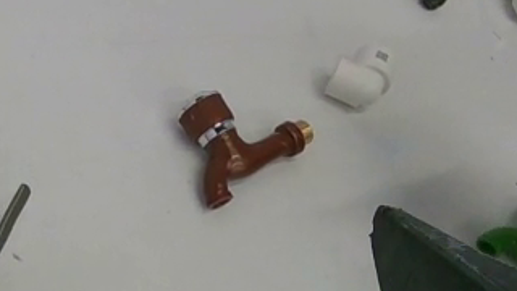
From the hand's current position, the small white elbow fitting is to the right.
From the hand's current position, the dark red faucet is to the right.
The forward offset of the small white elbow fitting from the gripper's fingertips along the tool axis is 12 inches.
